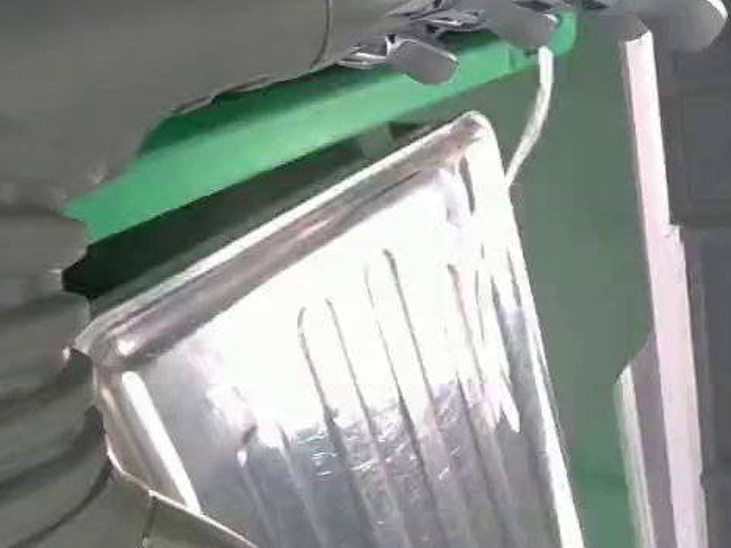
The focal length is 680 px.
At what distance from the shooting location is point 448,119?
349mm

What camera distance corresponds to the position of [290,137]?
21.9cm

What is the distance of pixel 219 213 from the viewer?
25.3 cm

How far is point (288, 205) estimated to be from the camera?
0.880 feet

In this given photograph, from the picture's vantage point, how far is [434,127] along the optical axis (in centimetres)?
33.6
